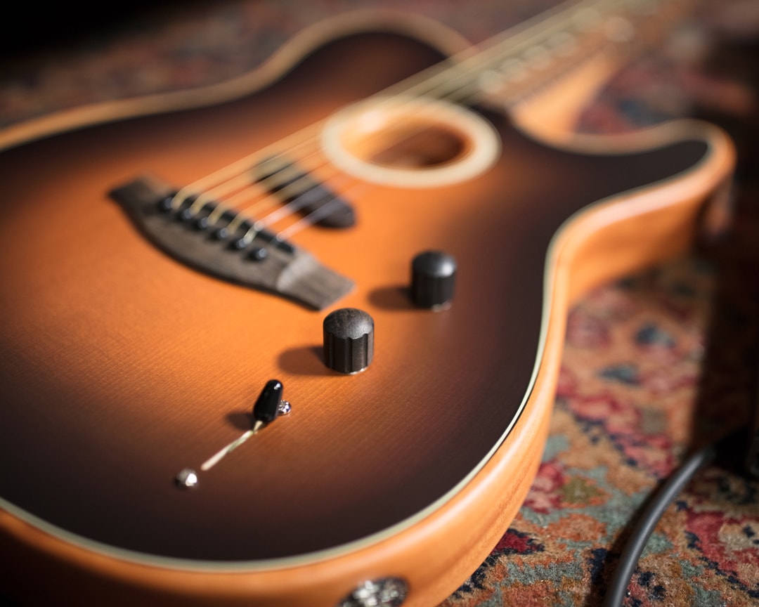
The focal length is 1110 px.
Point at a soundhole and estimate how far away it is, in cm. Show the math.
Position in the image: (410, 142)
Edges: (322, 138), (500, 147)
Size in the image = √((500 - 322)² + (147 - 138)²) = 178 px
Actual size ≈ 9.1 cm
Depth = focal length · actual size / size in the image = 1110 · 9.1 / 178 = 56.7 cm
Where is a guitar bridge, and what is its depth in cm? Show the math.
Position in the image: (228, 248)
Edges: (109, 193), (339, 298)
Size in the image = √((339 - 109)² + (298 - 193)²) = 253 px
Actual size ≈ 10.2 cm
Depth = focal length · actual size / size in the image = 1110 · 10.2 / 253 = 44.8 cm
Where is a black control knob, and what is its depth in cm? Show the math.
Position in the image: (348, 340)
Edges: (348, 372), (349, 308)
Size in the image = √((349 - 348)² + (372 - 308)²) = 64 px
Actual size ≈ 2.3 cm
Depth = focal length · actual size / size in the image = 1110 · 2.3 / 64 = 39.9 cm
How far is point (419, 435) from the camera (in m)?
0.381
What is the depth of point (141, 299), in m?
0.425
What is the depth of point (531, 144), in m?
0.550
